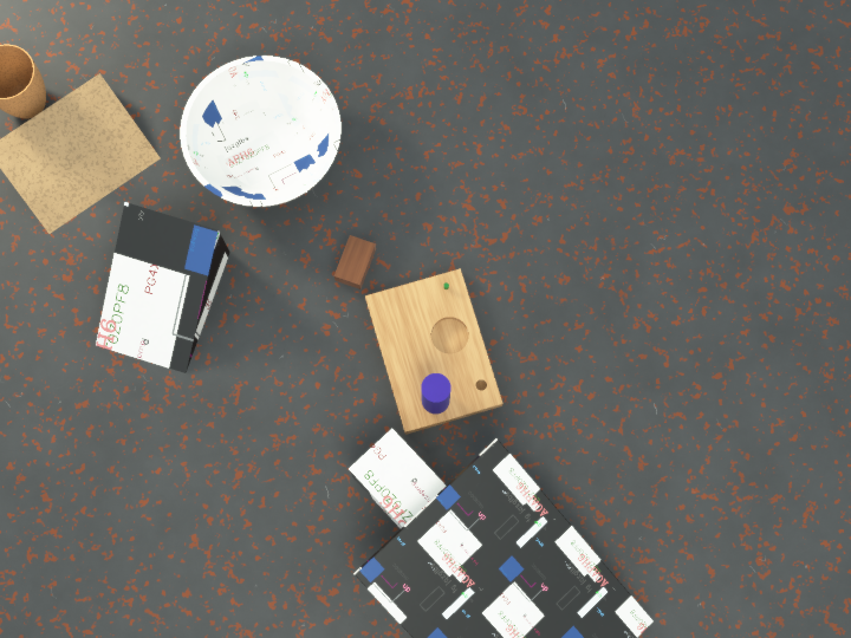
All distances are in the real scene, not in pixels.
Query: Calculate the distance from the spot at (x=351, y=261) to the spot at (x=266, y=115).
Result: 146 millimetres
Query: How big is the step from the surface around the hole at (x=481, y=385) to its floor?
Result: 9 millimetres
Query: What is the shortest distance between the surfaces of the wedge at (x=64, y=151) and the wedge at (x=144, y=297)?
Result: 38 millimetres
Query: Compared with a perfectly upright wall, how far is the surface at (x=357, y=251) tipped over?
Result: 90 degrees
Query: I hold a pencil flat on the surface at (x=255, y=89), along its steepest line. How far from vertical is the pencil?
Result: 36 degrees
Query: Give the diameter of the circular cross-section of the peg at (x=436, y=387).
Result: 22 millimetres
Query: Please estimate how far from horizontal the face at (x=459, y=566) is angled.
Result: 24 degrees
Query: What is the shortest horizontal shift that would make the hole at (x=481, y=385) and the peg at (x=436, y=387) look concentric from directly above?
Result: 37 millimetres
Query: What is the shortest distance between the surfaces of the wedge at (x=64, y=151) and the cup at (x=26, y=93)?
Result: 8 millimetres
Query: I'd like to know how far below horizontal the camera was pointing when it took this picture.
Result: 76 degrees
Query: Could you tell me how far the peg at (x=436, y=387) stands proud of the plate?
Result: 53 millimetres
